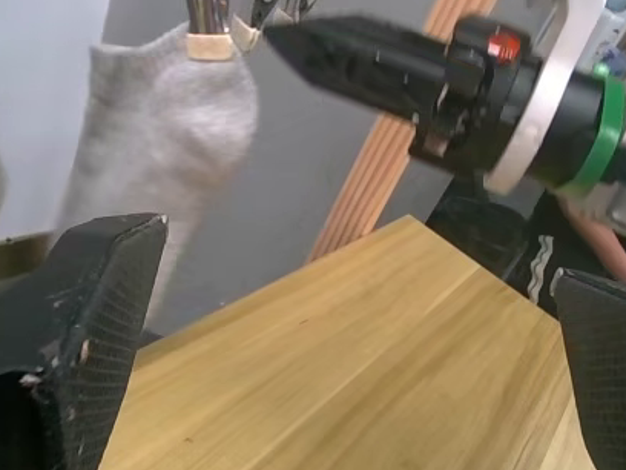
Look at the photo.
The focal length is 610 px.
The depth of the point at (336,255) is 57 cm.
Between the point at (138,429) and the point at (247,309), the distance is 14 cm.
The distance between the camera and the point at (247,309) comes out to 47 cm.
